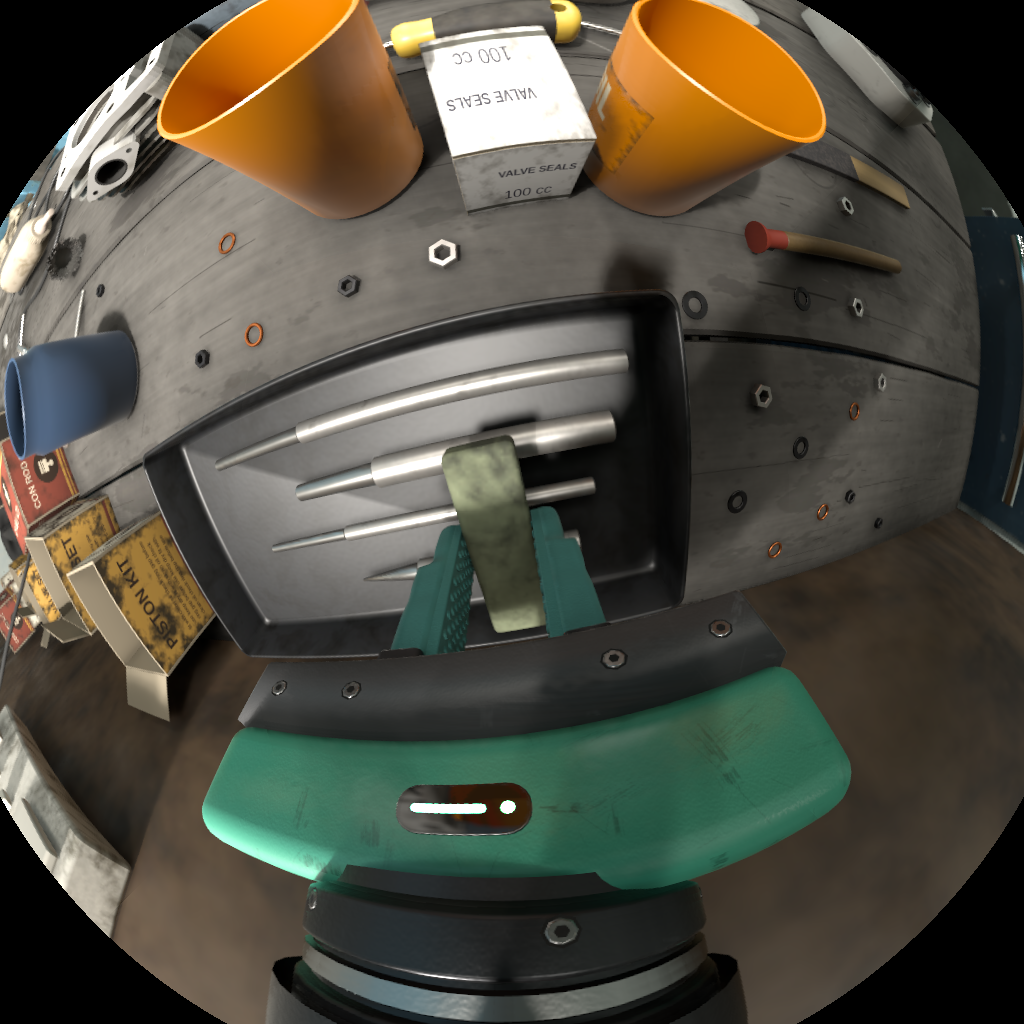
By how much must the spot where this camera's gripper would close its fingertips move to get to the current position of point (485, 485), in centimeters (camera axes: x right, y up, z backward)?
(-0.5, 2.0, 2.2)

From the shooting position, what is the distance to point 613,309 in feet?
0.476

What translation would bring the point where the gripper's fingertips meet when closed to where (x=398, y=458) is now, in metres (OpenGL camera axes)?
(-0.050, 0.036, -0.009)

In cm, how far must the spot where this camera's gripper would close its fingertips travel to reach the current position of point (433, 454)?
5.0

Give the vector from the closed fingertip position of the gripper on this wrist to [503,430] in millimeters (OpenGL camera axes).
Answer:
(1, 48, -8)

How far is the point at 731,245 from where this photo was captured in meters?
0.128

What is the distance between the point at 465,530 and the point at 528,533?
0.025 metres

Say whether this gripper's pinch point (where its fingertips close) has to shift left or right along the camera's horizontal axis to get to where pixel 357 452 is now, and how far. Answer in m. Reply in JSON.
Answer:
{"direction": "left", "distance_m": 0.077}

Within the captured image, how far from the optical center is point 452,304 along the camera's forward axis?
14.7 centimetres

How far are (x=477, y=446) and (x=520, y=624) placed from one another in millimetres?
85

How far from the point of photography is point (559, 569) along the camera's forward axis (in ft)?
0.340

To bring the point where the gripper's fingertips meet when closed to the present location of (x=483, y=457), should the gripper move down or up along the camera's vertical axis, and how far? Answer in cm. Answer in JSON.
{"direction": "up", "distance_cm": 3.0}

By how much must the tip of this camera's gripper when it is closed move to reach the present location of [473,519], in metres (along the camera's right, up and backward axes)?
(-0.010, 0.008, 0.017)

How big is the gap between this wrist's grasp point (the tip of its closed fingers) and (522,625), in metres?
0.044

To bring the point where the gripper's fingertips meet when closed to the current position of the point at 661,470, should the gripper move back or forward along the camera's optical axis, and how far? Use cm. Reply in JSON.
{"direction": "forward", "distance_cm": 2.2}

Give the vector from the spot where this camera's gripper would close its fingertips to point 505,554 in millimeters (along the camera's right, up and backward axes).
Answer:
(2, -7, 9)

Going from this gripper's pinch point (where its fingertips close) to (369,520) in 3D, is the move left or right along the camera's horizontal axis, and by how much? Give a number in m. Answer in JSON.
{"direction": "left", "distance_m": 0.077}

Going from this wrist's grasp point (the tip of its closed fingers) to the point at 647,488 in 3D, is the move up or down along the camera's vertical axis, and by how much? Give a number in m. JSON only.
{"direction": "up", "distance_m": 0.024}

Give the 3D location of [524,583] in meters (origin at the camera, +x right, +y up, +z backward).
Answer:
(0.005, -0.031, -0.149)

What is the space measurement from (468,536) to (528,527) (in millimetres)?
24
